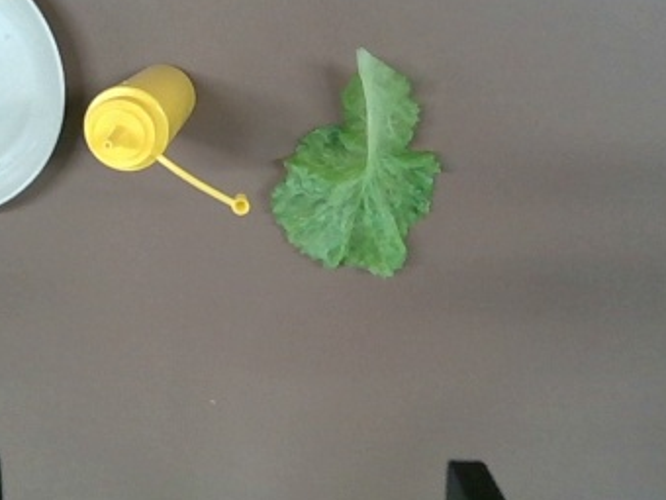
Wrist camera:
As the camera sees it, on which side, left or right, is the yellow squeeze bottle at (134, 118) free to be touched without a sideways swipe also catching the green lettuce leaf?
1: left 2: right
1: left
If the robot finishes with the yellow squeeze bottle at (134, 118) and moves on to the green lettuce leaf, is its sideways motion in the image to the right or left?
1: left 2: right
2: right
